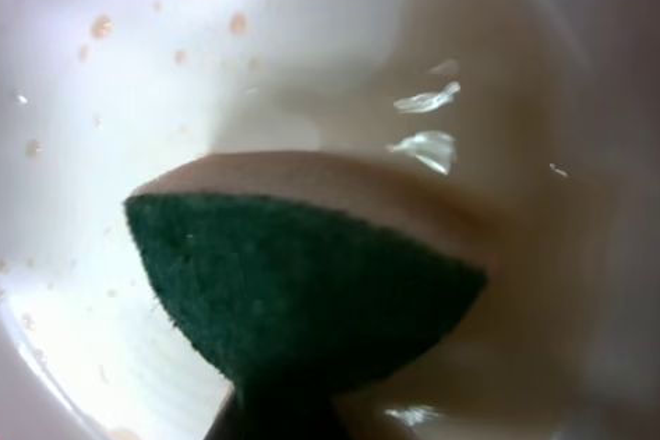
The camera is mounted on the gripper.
1. left or right of the gripper, the white plate located at [48, 91]? Answer in a sentence.
In the photo, the white plate located at [48, 91] is found to the left of the gripper.
2. Give the sideways, vertical and forward/back distances from the fingertips to the sponge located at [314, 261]. Answer in a sentence.
Reaching the sponge means the fingers travel 0.6 cm to the right, 3.8 cm up and 1.0 cm back.
3. From the end effector's own viewpoint, up or down to point at the white plate located at [48, 91]? Answer in a sentence.
Judging by the wrist camera, the tool tip reaches alignment with the white plate located at [48, 91] by moving up.
4. The white plate located at [48, 91] is how far from the camera? Answer in a sentence.
The white plate located at [48, 91] sits 10.5 cm from the camera.
